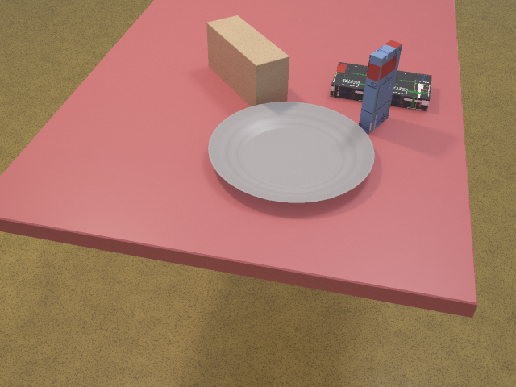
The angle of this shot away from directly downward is 48°.
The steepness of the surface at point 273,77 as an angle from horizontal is 90°.
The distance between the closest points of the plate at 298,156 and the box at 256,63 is 0.4 inches.
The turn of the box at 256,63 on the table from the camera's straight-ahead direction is 31°.
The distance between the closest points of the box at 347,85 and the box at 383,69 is 1.3 inches.
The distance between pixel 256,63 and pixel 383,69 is 8.4 inches.
